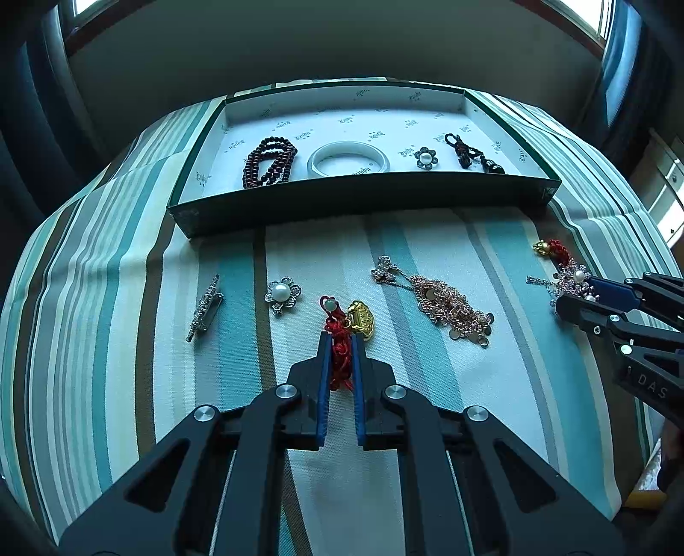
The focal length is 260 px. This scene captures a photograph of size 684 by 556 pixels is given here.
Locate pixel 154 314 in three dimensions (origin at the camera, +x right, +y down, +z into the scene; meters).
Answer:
(-0.130, 0.026, 0.147)

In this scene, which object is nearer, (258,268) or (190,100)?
(258,268)

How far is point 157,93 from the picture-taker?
1.554 ft

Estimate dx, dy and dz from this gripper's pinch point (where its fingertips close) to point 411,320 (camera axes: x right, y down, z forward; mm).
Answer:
(40, -10, 16)

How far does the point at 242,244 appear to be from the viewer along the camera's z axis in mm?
175

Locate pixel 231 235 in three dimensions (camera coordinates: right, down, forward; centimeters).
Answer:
(-8.2, -3.1, 18.0)

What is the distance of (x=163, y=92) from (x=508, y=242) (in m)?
0.878

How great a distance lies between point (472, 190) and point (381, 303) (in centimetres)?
11.6

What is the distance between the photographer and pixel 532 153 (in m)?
0.202

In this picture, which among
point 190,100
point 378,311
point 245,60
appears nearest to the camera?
point 378,311

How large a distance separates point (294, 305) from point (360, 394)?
0.083 meters

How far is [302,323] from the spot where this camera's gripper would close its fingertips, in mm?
28

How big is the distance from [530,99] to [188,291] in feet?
4.068

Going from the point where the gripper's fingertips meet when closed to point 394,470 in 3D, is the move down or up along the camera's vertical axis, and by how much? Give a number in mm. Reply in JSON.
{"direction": "down", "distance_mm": 62}

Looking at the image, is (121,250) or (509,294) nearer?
(509,294)

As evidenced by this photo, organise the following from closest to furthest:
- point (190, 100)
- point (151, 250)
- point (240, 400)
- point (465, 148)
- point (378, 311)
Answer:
point (240, 400) < point (378, 311) < point (151, 250) < point (465, 148) < point (190, 100)

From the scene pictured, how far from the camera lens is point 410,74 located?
0.610 meters

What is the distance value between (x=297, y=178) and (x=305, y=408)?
0.188 m

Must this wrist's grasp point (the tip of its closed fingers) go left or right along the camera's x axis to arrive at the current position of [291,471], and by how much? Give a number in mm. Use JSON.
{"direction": "left", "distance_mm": 25}

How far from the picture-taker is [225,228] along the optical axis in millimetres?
177

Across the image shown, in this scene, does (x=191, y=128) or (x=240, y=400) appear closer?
(x=240, y=400)

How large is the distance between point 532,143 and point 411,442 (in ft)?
1.411

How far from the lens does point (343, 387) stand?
12.7 cm

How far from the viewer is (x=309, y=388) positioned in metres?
0.080

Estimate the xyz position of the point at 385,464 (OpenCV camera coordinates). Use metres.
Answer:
(0.022, 0.093, 0.106)

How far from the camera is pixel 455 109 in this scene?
0.302 meters

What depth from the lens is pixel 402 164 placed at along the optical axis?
222 millimetres
